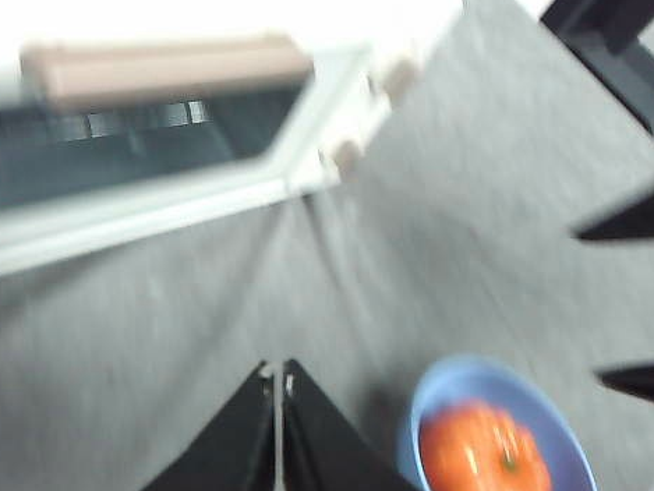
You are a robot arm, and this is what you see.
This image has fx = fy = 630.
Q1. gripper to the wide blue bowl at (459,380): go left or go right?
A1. Measured against the claw, the wide blue bowl at (459,380) lies right.

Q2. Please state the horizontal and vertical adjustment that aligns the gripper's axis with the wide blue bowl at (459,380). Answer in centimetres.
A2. The alignment correction needed for the wide blue bowl at (459,380) in gripper coordinates is 12.3 cm to the right and 18.1 cm down.

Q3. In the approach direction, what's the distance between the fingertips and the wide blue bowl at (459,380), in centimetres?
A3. The approach-axis offset between the TCP and the wide blue bowl at (459,380) is 26.9 cm.

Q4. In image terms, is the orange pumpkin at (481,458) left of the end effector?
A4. No.

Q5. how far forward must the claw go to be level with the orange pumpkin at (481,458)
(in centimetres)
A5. The forward distance from the fingertips along the approach axis to the orange pumpkin at (481,458) is 21.6 cm.

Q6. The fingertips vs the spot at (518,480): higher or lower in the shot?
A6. In the shot, the fingertips appear higher than the spot at (518,480).

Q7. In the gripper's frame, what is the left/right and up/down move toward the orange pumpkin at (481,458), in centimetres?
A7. To center the orange pumpkin at (481,458) on the tool axis, the gripper moves 12.5 cm to the right and 20.2 cm down.

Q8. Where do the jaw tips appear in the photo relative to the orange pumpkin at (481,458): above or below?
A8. In the photo, the jaw tips are above the orange pumpkin at (481,458).

